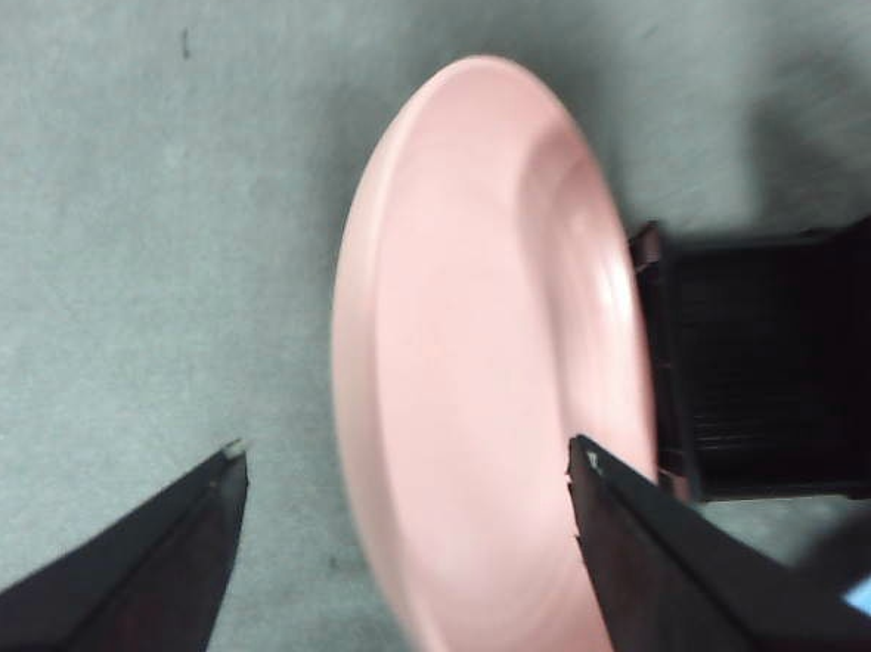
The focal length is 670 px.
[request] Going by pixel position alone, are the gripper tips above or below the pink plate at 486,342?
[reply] below
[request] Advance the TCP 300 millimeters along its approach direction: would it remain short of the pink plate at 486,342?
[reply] no
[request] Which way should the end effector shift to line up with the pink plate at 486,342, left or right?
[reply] right
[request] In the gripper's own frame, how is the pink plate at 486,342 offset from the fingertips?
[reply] 27 millimeters to the right, 32 millimeters down, 122 millimeters forward
